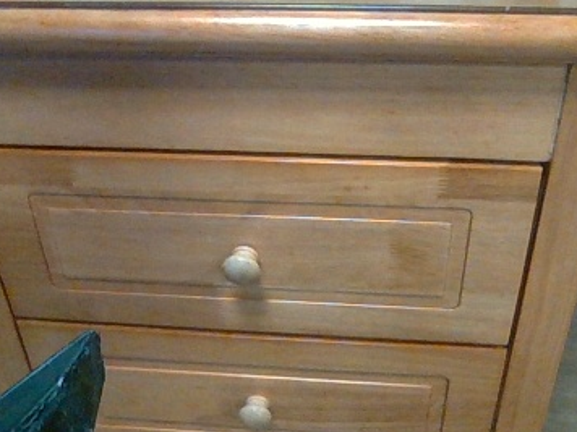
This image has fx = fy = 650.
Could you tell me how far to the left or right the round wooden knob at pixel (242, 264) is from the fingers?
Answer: 5.0 cm left, approximately.
